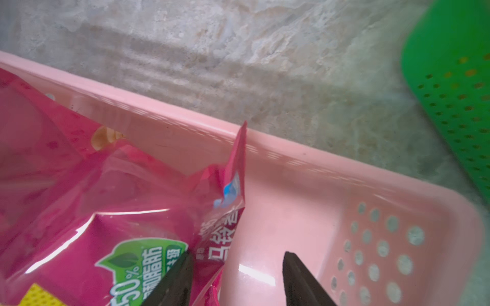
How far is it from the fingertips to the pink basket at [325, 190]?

approx. 0.103 m

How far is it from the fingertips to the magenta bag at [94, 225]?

approx. 0.069 m

